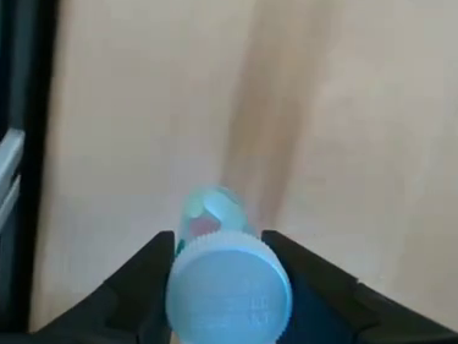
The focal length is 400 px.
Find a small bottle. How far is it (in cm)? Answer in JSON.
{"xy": [229, 298], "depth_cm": 7.9}
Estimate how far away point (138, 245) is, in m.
0.169
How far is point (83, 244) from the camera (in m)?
0.175
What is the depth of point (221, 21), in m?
0.141
